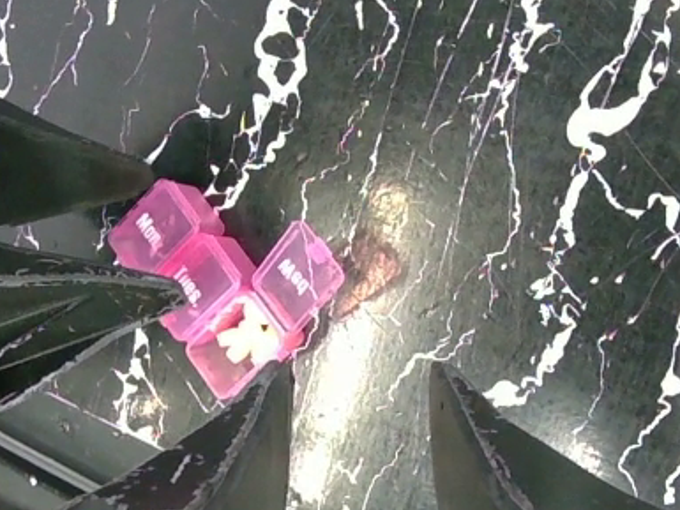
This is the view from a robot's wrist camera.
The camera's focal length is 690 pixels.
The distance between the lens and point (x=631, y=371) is 23.0 cm.
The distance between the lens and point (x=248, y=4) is 28.8 cm.
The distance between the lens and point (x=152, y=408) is 30.8 cm.
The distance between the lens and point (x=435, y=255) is 25.7 cm.
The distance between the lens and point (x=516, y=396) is 24.5 cm.
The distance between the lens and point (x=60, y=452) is 33.5 cm.
